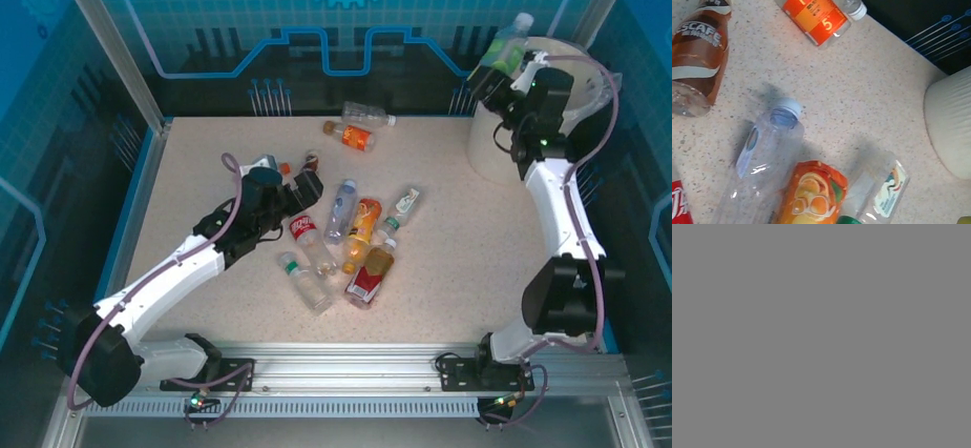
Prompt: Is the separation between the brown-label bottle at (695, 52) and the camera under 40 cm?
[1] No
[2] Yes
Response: 2

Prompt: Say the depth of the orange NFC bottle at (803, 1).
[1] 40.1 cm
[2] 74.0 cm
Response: 1

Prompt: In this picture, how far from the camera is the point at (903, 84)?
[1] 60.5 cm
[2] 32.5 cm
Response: 1

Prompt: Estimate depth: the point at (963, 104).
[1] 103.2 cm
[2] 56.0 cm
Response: 2

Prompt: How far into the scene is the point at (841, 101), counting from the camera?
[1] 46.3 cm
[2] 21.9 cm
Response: 1

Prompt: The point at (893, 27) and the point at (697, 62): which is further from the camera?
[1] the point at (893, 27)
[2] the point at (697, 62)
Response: 1

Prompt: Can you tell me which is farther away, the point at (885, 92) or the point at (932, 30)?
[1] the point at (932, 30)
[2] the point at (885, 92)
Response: 1

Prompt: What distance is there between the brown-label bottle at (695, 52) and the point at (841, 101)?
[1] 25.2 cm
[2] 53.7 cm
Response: 1

